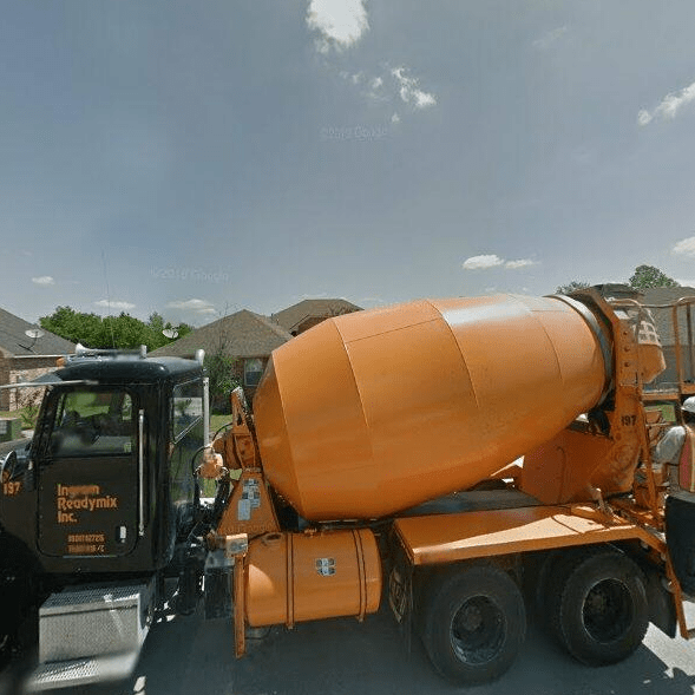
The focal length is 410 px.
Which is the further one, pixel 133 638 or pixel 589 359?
pixel 589 359

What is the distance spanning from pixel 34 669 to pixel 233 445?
7.99ft

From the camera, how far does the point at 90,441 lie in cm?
334

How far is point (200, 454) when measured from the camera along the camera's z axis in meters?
4.60

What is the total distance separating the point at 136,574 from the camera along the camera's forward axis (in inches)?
136

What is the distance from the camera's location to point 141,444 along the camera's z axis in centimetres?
333

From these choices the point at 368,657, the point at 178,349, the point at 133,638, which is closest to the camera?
the point at 133,638

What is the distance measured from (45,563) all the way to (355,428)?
9.25 ft

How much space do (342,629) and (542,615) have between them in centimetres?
198

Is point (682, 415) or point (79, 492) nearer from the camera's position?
point (79, 492)

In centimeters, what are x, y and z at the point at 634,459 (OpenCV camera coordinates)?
(286, 113, 412)

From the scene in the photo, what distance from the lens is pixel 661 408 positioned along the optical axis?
14.1 feet

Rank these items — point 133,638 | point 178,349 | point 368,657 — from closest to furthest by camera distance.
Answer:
point 133,638 → point 368,657 → point 178,349

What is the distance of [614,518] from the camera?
390 centimetres

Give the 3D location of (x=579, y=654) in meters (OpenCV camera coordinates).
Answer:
(2.12, 2.80, 3.74)

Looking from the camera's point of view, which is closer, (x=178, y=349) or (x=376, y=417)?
(x=376, y=417)

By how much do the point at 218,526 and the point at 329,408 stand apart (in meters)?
1.61

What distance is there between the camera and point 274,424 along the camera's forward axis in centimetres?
356

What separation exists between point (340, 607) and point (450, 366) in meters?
2.24

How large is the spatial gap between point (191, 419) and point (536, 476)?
4.04m

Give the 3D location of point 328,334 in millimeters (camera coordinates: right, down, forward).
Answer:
(-178, -116, 3755)

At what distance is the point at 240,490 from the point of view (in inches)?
151

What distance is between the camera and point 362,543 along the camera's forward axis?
11.7 ft
